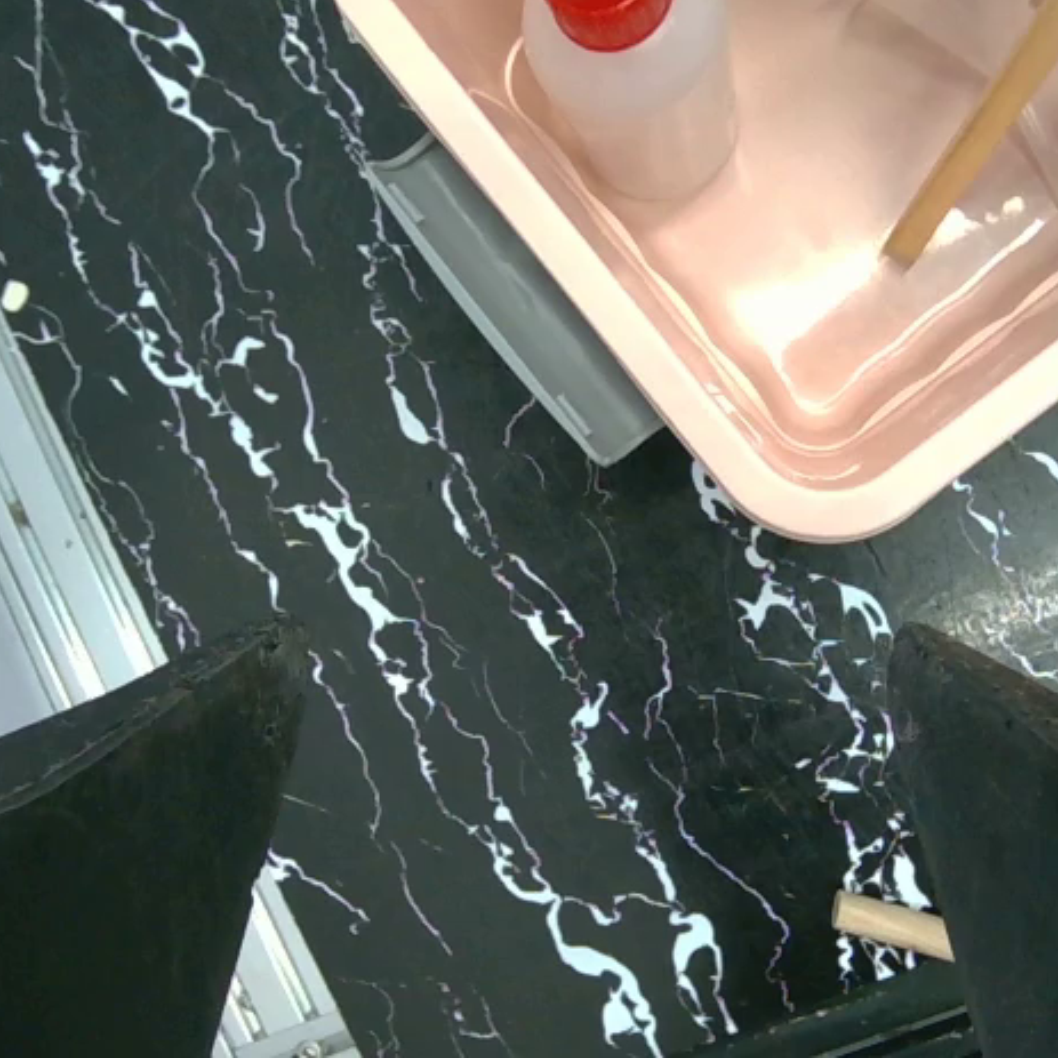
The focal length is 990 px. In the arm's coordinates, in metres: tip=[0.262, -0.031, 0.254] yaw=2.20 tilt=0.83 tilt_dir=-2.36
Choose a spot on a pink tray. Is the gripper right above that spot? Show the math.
Pink tray: pixel (837, 373)
Where the gripper would land: (700, 531)
Gap right in the image ~ 0.051 m
Gap up in the image ~ 0.060 m
Image right, in the arm's axes = (cos(yaw), sin(yaw)) = (cos(2.20), sin(2.20)) = (-0.589, 0.808)
Image up, in the arm's axes = (-sin(yaw), cos(yaw)) = (-0.808, -0.589)
Move = gap right * image right + gap up * image up = 0.051 * (-0.589, 0.808) + 0.060 * (-0.808, -0.589) = (-0.079, 0.006) m
Target = tip + move = (0.262, -0.031) + (-0.079, 0.006) = (0.183, -0.025) m
Length of the move = sqrt((-0.079)**2 + 0.006**2) = 0.079 m
Lined up (within 0.02 m)? 0.079 >= 0.02, so no
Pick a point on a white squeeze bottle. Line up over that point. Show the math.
White squeeze bottle: pixel (622, 17)
Where the gripper would land: (700, 531)
Gap right in the image ~ -0.012 m
Gap up in the image ~ 0.138 m
Image right, in the arm's axes = (cos(yaw), sin(yaw)) = (cos(2.20), sin(2.20)) = (-0.589, 0.808)
Image up, in the arm's axes = (-sin(yaw), cos(yaw)) = (-0.808, -0.589)
Move = gap right * image right + gap up * image up = -0.012 * (-0.589, 0.808) + 0.138 * (-0.808, -0.589) = (-0.104, -0.091) m
Target = tip + move = (0.262, -0.031) + (-0.104, -0.091) = (0.158, -0.122) m
Length of the move = sqrt((-0.104)**2 + (-0.091)**2) = 0.138 m
Already lined up (within 0.02 m)? 0.138 >= 0.02, so no
